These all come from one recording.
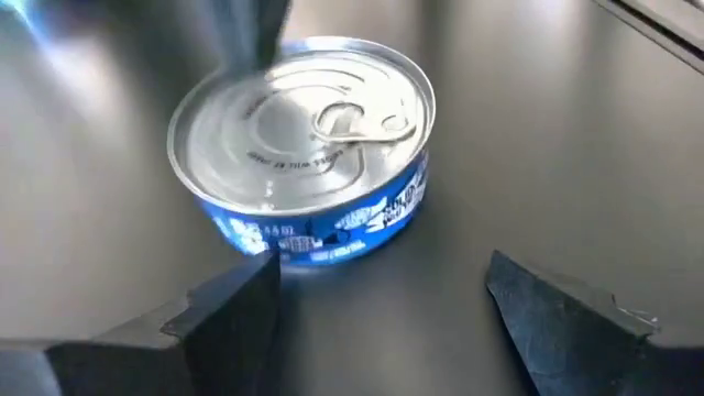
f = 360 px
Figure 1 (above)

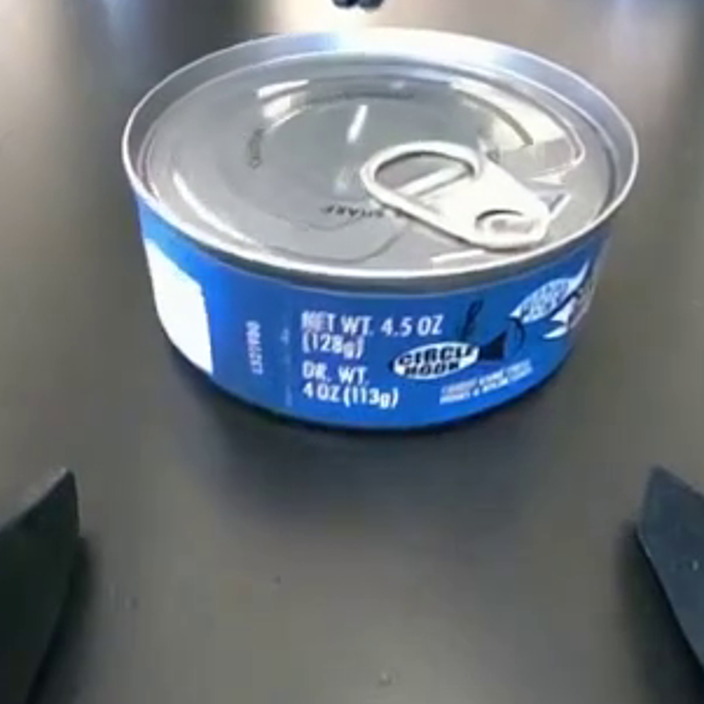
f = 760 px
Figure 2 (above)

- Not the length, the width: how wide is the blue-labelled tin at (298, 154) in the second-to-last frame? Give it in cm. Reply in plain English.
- Probably around 7.4 centimeters.
